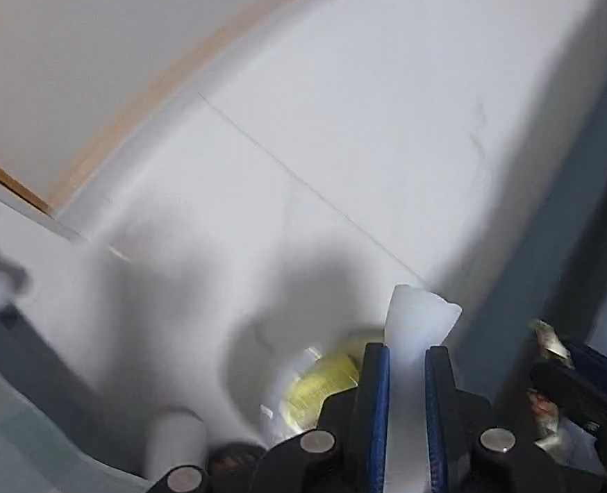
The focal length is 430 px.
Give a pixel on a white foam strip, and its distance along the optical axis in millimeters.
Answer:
(404, 448), 112 millimeters

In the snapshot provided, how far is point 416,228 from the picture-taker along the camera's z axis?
0.683 m

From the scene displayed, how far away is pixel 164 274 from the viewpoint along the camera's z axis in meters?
0.607

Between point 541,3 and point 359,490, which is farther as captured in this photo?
point 541,3

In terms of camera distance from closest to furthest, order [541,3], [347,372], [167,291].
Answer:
[347,372] → [167,291] → [541,3]

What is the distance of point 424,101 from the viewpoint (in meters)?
0.740

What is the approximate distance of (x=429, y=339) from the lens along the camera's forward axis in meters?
0.124

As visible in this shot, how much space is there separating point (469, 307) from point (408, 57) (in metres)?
0.488

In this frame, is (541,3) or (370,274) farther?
(541,3)

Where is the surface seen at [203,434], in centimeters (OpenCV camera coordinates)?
(-14.2, 24.2, 51.8)

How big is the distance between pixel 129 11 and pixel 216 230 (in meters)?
0.352

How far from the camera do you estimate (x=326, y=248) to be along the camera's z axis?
653 millimetres

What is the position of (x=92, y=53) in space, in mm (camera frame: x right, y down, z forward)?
(-213, -180, 346)

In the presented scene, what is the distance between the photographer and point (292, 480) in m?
0.066

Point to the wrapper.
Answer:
[550, 344]

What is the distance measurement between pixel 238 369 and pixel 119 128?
0.365 m

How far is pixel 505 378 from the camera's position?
0.452 m

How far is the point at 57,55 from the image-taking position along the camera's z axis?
1.007 ft

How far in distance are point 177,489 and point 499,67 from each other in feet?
3.115
